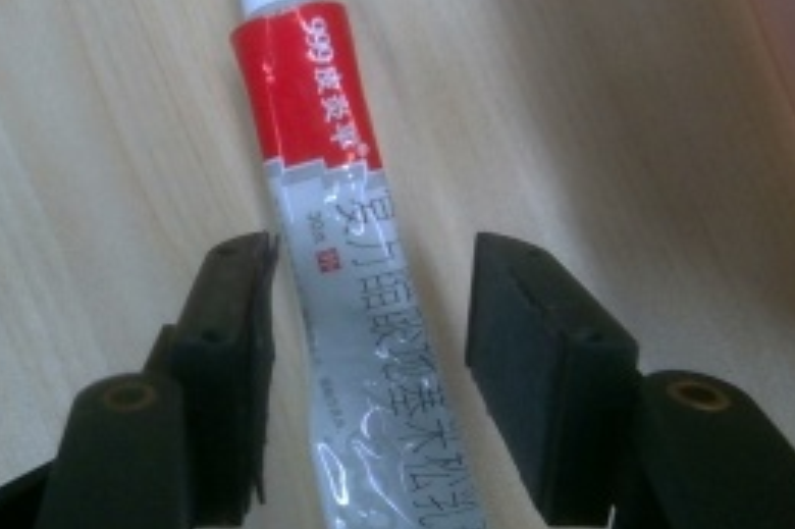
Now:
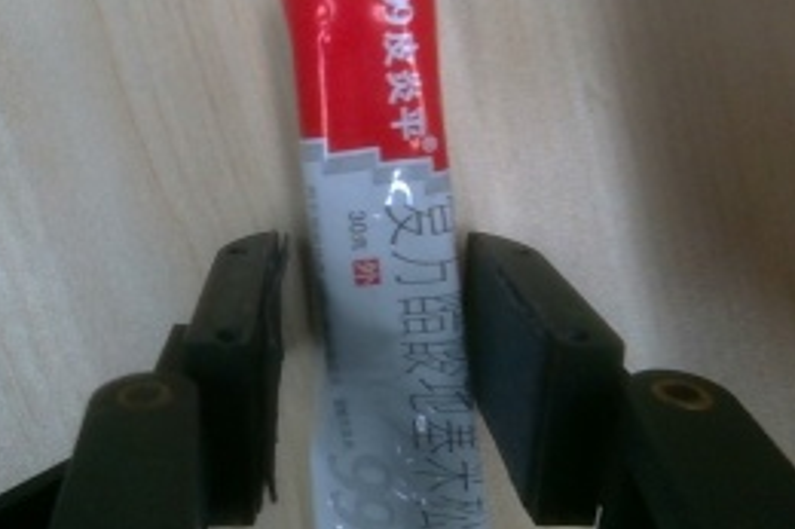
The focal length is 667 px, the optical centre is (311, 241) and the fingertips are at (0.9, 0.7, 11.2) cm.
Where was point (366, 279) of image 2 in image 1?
[328, 266]
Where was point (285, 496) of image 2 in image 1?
[279, 494]
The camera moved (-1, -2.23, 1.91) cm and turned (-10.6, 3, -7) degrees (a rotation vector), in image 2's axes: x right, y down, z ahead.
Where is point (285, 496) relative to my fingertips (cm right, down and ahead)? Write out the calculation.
Match in image 1: (279, 494)
Lens distortion: small
With the camera's turn undone = (279, 494) rotated by (10.6, -3, 7) degrees = (224, 354)
Disparity in y = 354 - 496 = -142 px
Pixels from centre = 354 - 241 = 113 px
Depth = (focal length * move down - pixels from centre * move ahead) / disparity = (667 * (-2.23) - 113 * 1.91) / (-142) = (-1487.41 - 215.83) / (-142) = -1703.24 / (-142) = 12.0 cm
Right of the camera = (x - centre x) * depth / focal length = (285 - 311) * 12.0 / 667 = -0.5 cm
Down from the camera = (y - centre y) * depth / focal length = (496 - 241) * 12.0 / 667 = 4.6 cm
Offset = (right, down, depth) - fingertips = (-0.5, 4.6, 12.0) - (0.9, 0.7, 11.2) = (-1.4, 3.9, 0.8) cm
Would closing now pinch that exact spot? no
